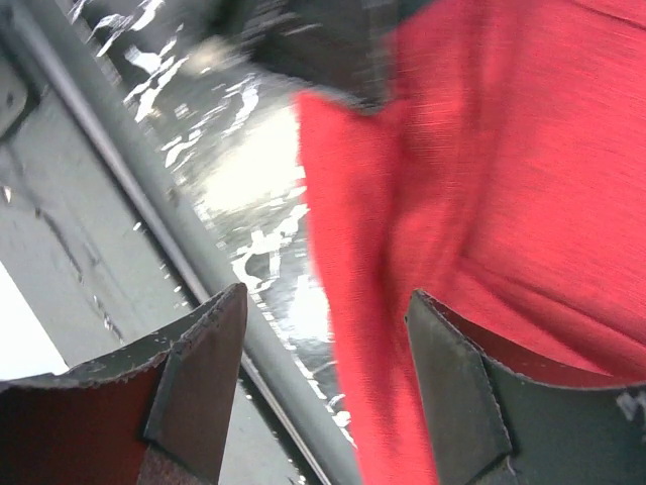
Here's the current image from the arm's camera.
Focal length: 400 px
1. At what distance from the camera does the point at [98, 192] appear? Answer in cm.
26.2 cm
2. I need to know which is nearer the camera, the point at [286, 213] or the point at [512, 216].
The point at [512, 216]
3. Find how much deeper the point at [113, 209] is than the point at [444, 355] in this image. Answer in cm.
16.0 cm
